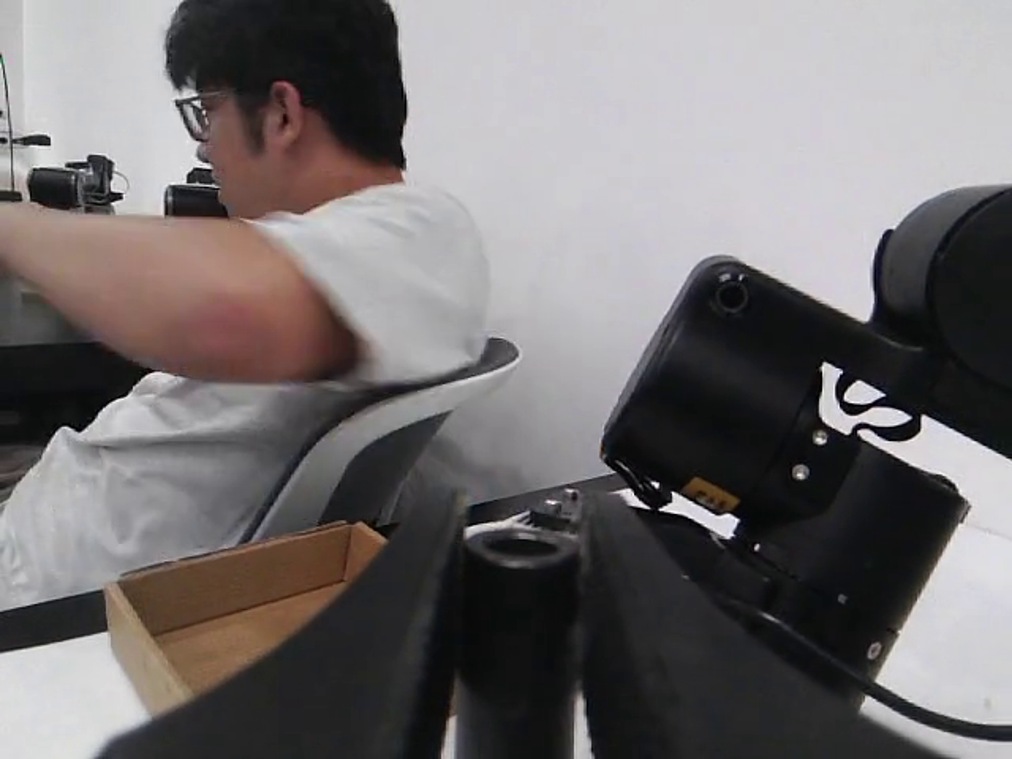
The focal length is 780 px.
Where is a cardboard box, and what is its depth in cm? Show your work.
Location: (192, 620)
Endpoints: (118, 657), (372, 530)
Span in the image = √((372 - 118)² + (657 - 530)²) = 284 px
Actual span ≈ 16.2 cm
Depth = focal length × actual span / span in the image = 780 × 16.2 / 284 = 44.5 cm
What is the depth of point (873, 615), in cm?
23.5
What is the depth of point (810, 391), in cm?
24.4
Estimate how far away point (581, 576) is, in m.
0.105
